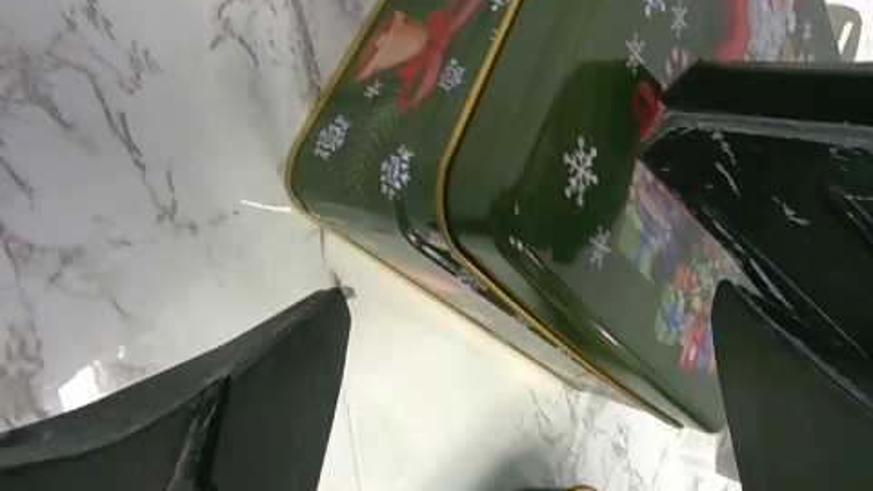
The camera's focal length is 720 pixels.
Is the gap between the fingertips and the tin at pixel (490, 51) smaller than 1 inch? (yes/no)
no
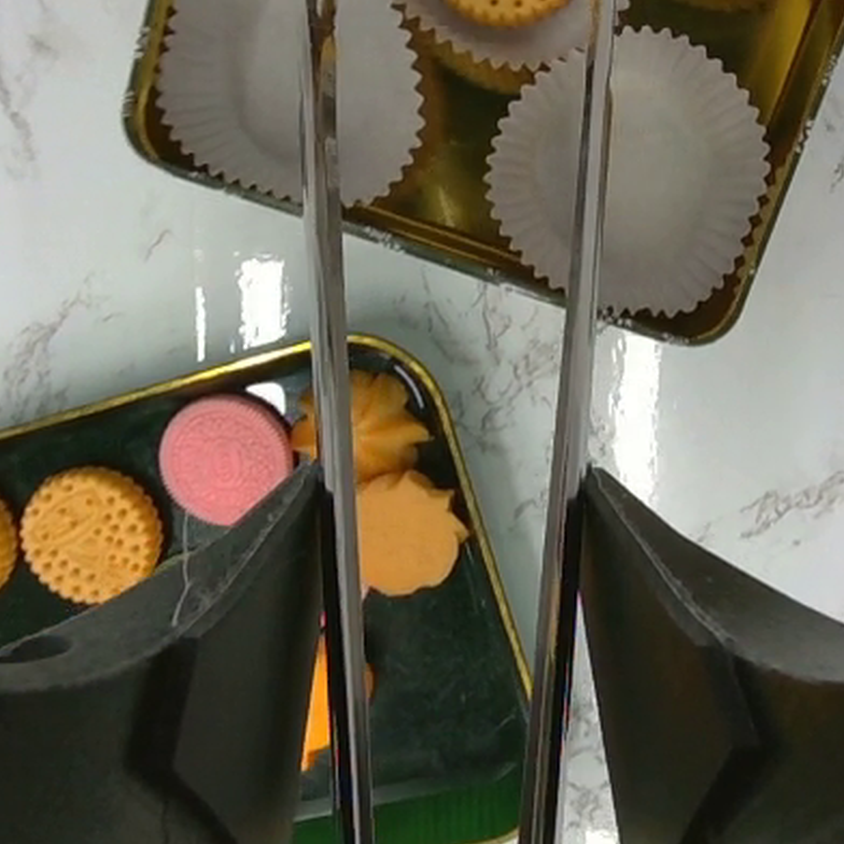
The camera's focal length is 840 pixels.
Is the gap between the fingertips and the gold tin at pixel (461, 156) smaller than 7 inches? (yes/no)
yes
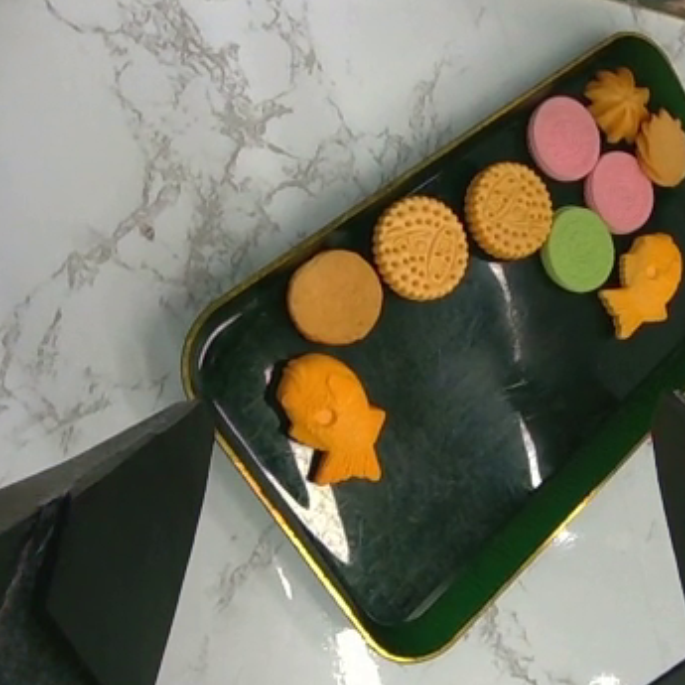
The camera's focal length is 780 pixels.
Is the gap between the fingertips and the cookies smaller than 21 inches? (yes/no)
yes
